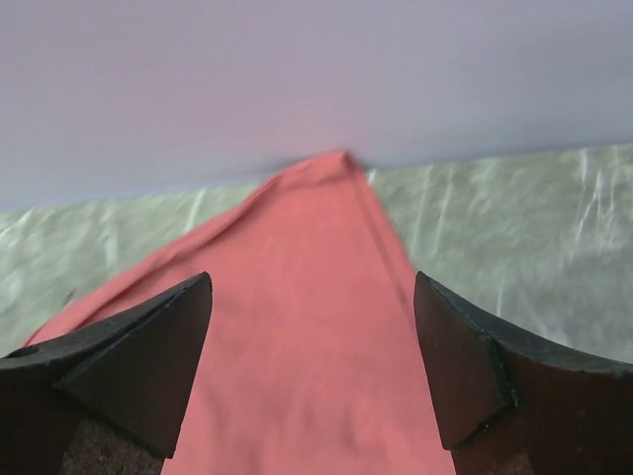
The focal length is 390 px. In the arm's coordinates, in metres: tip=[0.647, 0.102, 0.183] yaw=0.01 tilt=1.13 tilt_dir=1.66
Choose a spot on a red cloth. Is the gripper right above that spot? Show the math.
Red cloth: pixel (311, 383)
Where the gripper would land: (355, 309)
Offset right in the picture ≈ -0.034 m
Offset up in the picture ≈ -0.055 m
Picture right, in the arm's axes = (cos(yaw), sin(yaw)) = (cos(0.01), sin(0.01)) = (1.000, 0.010)
Picture up, in the arm's axes = (-sin(yaw), cos(yaw)) = (-0.010, 1.000)
Move = offset right * picture right + offset up * picture up = -0.034 * (1.000, 0.010) + (-0.055) * (-0.010, 1.000) = (-0.033, -0.055) m
New position = tip + move = (0.647, 0.102) + (-0.033, -0.055) = (0.614, 0.047) m
Distance to move = sqrt((-0.033)^2 + (-0.055)^2) = 0.064 m
Lined up (within 0.02 m)? 0.064 >= 0.02, so no
